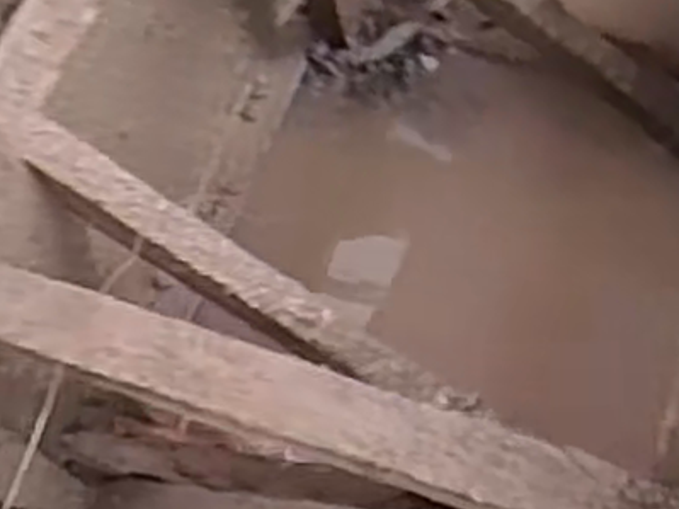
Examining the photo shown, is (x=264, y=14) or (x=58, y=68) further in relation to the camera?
(x=264, y=14)

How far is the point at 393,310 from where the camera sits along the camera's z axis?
1.44 m

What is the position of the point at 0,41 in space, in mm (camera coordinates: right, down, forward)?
(-255, -161, 966)

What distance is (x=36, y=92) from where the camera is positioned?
0.94 metres

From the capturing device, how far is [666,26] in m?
1.48

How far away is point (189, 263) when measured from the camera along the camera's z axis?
904 mm

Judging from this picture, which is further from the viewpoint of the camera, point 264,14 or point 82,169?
point 264,14

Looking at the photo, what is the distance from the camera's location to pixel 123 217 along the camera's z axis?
88.2cm

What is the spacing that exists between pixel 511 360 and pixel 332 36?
413 millimetres

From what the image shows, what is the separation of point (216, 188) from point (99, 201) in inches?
18.18

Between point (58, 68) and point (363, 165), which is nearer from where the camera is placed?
point (58, 68)

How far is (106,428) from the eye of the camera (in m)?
1.21

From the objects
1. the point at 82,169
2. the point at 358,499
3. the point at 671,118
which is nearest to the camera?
the point at 82,169

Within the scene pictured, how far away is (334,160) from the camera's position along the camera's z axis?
54.52 inches

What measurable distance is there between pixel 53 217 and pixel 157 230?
0.07 meters

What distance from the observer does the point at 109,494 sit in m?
1.19

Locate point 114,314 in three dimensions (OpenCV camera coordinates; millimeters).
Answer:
(-142, 37, 815)

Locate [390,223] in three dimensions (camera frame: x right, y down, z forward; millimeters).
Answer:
(57, -34, 1425)

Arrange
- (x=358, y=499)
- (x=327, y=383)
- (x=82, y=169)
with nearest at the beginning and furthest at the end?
(x=327, y=383), (x=82, y=169), (x=358, y=499)

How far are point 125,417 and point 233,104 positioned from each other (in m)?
0.35

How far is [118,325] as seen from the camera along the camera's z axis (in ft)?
2.66

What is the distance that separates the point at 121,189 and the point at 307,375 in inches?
8.02

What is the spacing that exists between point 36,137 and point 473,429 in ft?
1.14
